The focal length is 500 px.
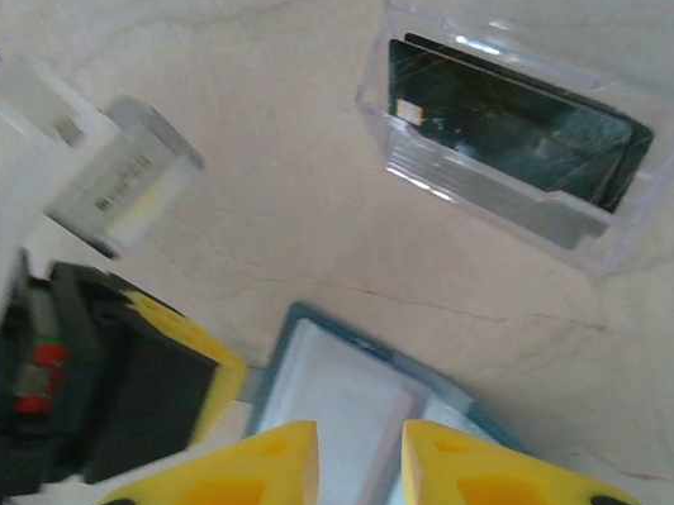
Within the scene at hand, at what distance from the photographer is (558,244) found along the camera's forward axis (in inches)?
7.44

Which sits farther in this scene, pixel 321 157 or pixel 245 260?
pixel 245 260

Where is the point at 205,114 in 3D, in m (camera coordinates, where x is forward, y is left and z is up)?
(0.280, 0.073, 0.077)

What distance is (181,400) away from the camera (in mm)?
180

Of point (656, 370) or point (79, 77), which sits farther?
point (79, 77)

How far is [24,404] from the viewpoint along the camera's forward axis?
129 mm

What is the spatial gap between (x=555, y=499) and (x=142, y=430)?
5.95 inches

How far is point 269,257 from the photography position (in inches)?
10.10

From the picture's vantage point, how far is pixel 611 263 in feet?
0.59

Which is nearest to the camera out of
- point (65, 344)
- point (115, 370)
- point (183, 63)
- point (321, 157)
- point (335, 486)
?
point (65, 344)

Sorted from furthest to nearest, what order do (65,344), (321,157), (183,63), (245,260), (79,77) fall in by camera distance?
(79,77) → (183,63) → (245,260) → (321,157) → (65,344)

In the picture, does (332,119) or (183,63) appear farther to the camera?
(183,63)

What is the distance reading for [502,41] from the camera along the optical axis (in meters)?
0.20

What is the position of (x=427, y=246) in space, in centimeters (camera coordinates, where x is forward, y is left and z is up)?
(21.5, -3.9, 0.3)

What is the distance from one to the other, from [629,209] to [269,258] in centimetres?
16.3

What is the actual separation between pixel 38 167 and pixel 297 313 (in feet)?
0.44

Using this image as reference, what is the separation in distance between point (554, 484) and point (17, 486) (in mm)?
137

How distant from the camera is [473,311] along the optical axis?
204 millimetres

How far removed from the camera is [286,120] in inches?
9.97

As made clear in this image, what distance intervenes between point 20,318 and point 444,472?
130mm

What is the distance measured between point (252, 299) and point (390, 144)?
10.6cm

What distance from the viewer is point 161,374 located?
0.17 metres

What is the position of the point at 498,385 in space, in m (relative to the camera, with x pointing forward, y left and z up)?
(0.198, -0.065, -0.054)
